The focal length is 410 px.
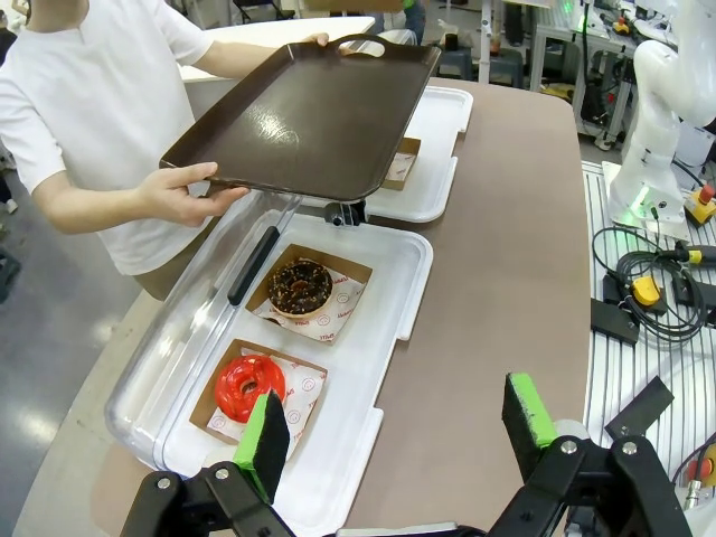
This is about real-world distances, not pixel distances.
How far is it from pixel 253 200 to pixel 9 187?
395.6 centimetres

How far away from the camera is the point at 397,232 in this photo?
620 mm

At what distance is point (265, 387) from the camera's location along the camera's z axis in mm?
476

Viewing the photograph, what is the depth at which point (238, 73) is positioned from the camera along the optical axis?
2.387ft

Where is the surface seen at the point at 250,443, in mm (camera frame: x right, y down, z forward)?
(-32, 51, 111)

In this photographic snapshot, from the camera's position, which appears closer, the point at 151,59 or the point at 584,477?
the point at 584,477

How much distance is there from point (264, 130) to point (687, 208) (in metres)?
1.01

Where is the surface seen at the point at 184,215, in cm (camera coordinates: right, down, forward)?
(-20.1, -6.8, 44.2)

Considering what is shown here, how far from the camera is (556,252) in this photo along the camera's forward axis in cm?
60.0

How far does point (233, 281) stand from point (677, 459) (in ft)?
2.44

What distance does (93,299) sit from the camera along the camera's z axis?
1.80 m

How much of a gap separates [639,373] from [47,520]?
2026 millimetres

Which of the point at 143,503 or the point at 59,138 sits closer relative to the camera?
the point at 143,503

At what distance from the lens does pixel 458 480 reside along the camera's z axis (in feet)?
1.37

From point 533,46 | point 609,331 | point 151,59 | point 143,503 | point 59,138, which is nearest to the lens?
point 143,503

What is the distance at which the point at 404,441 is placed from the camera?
455 millimetres

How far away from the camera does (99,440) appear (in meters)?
1.30

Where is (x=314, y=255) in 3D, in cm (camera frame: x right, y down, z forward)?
(-6.2, -2.7, 60.7)

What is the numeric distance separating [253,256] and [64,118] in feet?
1.35

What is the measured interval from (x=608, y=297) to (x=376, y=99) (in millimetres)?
565

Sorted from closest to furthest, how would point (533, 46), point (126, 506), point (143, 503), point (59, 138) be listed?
point (143, 503), point (126, 506), point (59, 138), point (533, 46)

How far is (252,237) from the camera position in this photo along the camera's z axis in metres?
0.41

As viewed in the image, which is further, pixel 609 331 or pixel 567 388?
pixel 609 331
